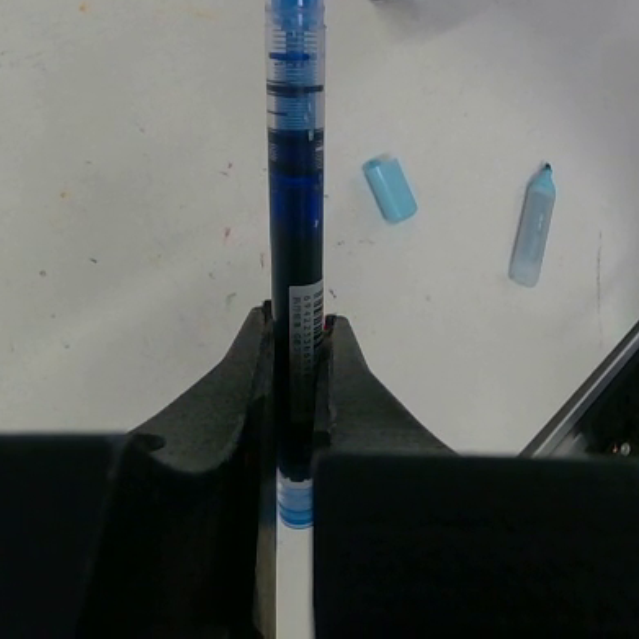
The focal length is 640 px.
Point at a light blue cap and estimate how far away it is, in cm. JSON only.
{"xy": [386, 177], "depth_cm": 42.9}
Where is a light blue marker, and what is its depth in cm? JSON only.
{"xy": [535, 226], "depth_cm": 49.5}
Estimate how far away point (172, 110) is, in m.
0.377
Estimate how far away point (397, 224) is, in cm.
44.4
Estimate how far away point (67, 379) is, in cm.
33.0
